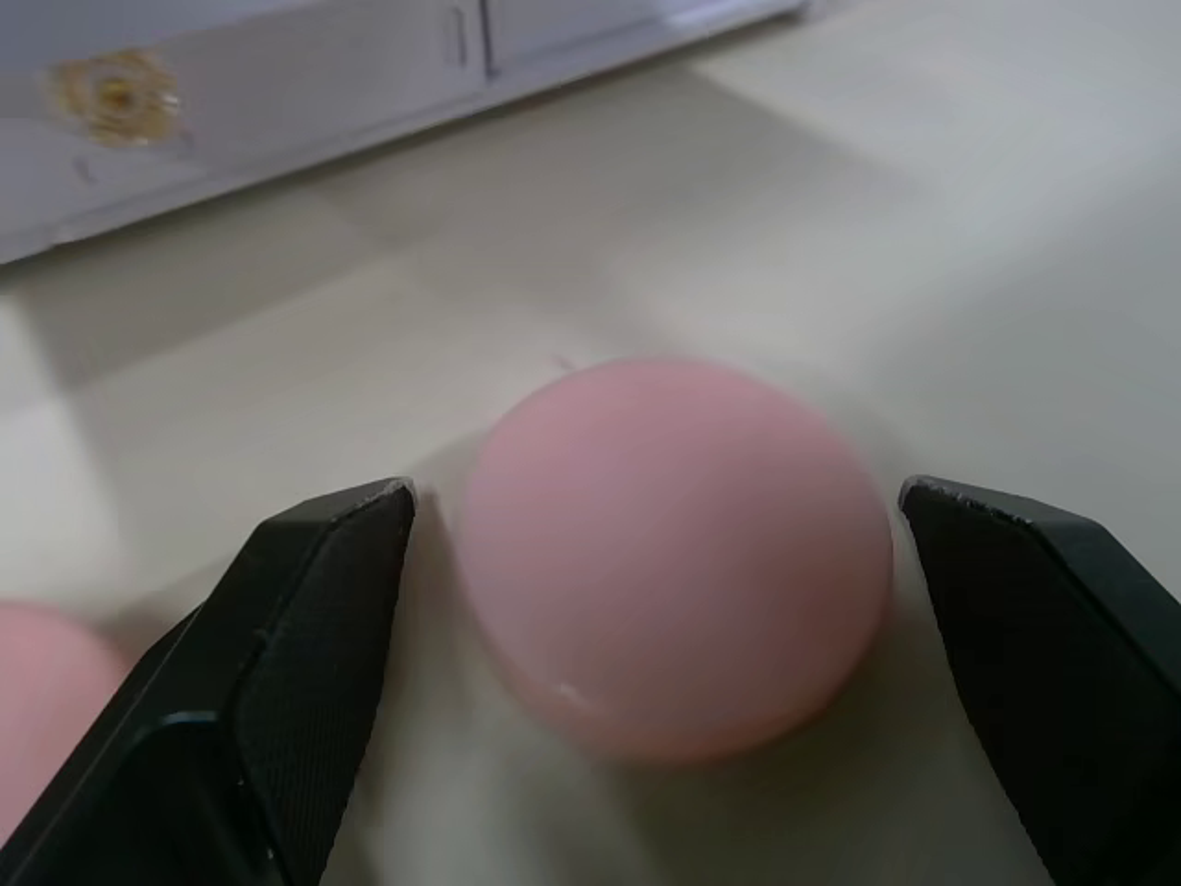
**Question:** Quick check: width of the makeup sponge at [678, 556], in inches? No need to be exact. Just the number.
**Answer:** 2

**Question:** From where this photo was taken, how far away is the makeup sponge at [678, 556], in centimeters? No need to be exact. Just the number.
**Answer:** 8

